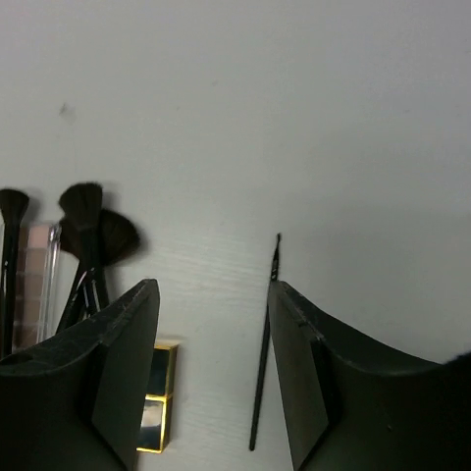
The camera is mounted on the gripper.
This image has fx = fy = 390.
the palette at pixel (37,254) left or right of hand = Left.
